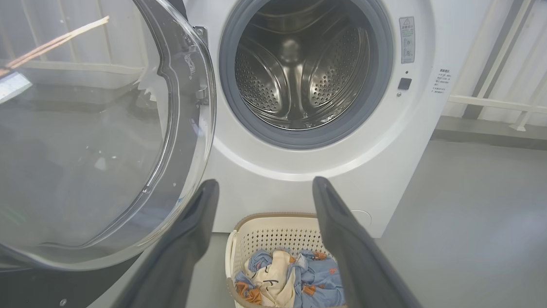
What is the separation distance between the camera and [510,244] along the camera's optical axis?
729 millimetres

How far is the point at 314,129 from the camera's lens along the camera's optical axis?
1.754 feet

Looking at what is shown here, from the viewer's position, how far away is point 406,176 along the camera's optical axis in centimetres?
56.6

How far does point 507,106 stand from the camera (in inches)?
49.29

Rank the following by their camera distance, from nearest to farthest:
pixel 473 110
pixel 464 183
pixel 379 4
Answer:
pixel 379 4 < pixel 464 183 < pixel 473 110

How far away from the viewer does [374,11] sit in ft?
1.27

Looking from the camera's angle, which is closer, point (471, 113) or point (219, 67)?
point (219, 67)

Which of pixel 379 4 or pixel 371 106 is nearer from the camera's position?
pixel 379 4

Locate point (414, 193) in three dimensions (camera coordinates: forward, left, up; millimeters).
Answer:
(899, -523, -147)

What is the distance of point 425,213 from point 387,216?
0.28 metres

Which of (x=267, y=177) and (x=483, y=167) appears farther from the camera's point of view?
(x=483, y=167)

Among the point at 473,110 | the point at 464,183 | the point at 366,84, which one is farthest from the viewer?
the point at 473,110

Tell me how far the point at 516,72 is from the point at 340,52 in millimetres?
1327

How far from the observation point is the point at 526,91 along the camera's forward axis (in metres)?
1.17

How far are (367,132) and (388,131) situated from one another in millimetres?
42

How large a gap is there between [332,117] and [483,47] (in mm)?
1257

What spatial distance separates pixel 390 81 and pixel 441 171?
797 mm

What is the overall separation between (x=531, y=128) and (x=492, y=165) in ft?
1.35

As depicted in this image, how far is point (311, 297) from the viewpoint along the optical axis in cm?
49.7

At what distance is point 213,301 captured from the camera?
1.743 feet

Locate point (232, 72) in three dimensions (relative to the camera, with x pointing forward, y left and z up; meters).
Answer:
(0.436, 0.076, 0.150)

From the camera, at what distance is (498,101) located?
1.27 meters

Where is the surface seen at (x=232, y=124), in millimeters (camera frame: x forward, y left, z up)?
(501, 85, 61)
